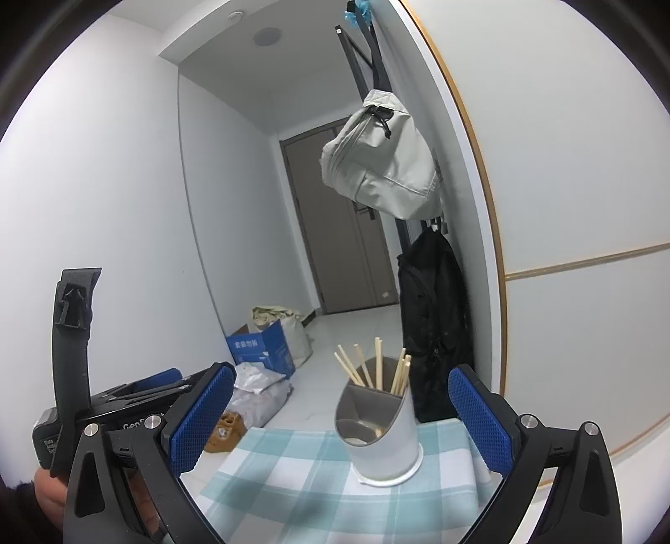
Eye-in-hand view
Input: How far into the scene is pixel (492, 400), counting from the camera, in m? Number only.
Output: 0.08
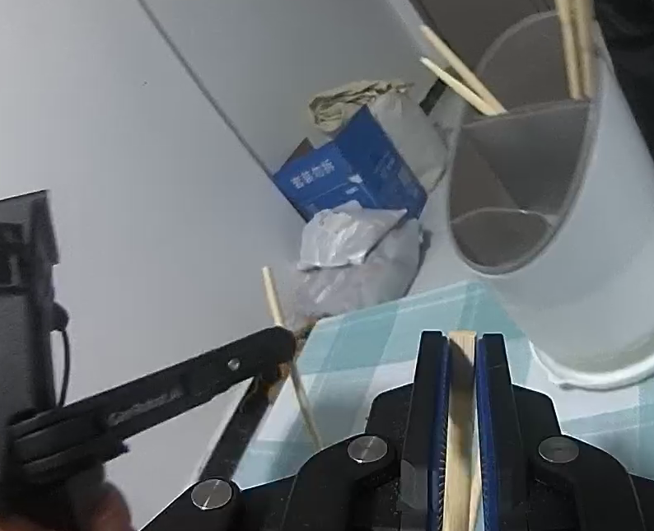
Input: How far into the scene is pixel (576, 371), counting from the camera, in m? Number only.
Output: 0.25
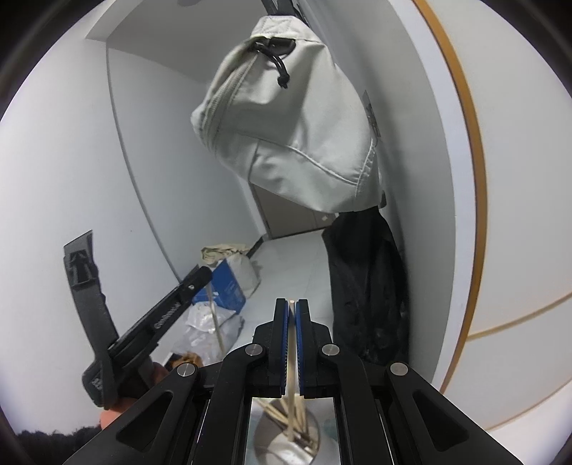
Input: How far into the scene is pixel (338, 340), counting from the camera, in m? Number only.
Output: 0.36
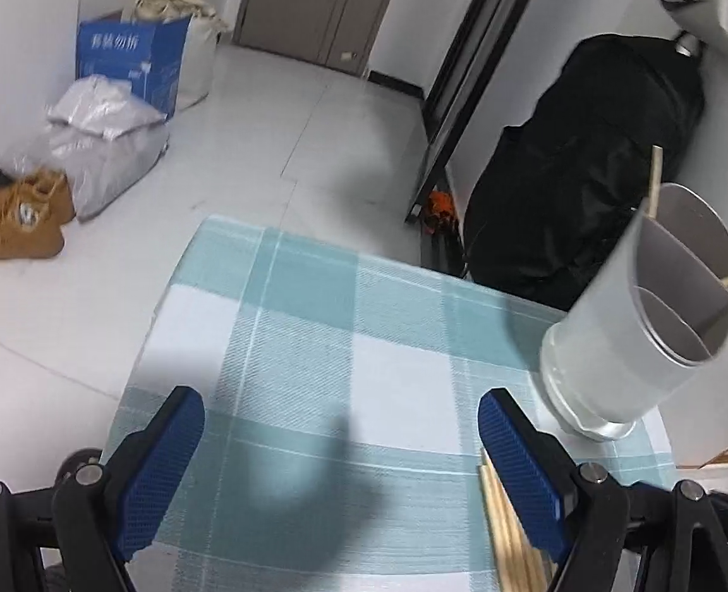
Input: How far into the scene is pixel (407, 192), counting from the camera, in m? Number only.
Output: 1.25
